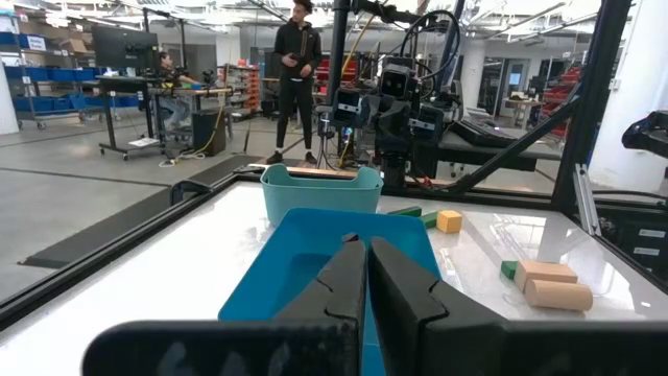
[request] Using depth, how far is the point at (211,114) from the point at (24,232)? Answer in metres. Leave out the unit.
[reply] 1.943
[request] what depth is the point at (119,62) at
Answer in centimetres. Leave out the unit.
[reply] 341.8
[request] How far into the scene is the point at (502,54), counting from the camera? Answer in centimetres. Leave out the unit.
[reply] 374.4
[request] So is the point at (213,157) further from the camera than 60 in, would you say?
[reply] yes
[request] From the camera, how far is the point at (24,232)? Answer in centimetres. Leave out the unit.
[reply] 199.5
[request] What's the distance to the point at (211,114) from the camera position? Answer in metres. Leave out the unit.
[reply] 3.536
